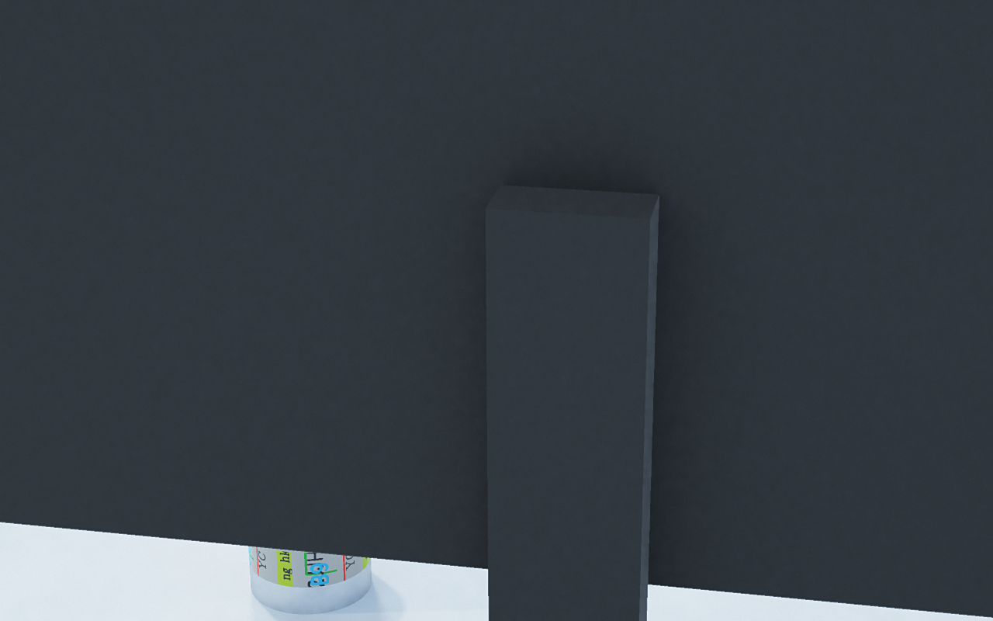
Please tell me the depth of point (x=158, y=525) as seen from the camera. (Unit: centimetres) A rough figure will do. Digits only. 76
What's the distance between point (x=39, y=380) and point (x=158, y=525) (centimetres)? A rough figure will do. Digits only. 7
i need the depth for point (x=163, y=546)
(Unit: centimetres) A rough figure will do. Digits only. 101
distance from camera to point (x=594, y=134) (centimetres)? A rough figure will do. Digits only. 66
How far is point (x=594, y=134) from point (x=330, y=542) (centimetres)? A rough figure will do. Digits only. 19
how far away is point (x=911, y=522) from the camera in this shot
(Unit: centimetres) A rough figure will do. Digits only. 69
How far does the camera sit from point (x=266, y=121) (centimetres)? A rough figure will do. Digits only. 68
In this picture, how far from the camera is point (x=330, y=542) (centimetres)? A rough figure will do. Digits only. 74
